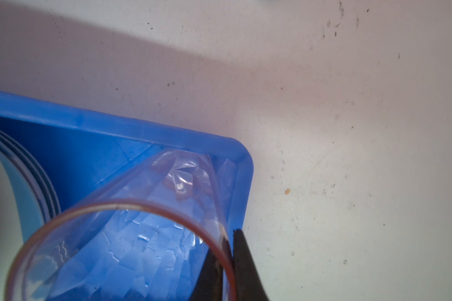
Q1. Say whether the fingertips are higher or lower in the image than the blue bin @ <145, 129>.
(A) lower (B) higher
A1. A

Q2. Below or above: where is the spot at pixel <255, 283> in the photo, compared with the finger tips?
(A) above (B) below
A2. B

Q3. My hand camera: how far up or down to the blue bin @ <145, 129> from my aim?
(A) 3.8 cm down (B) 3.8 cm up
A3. B

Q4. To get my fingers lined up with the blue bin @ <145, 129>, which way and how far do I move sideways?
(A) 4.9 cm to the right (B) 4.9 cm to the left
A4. B

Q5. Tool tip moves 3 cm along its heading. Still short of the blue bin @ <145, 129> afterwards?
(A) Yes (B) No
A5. A

